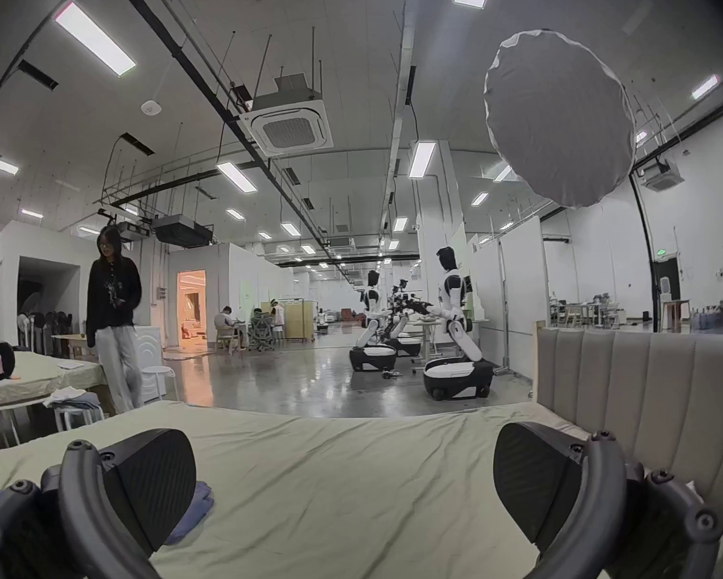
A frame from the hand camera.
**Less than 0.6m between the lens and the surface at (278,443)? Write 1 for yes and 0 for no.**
0

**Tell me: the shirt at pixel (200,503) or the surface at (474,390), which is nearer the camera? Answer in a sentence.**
It's the shirt at pixel (200,503).

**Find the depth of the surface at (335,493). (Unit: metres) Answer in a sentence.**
The surface at (335,493) sits about 0.54m away.

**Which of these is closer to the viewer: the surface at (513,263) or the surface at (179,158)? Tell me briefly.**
The surface at (513,263), I think.

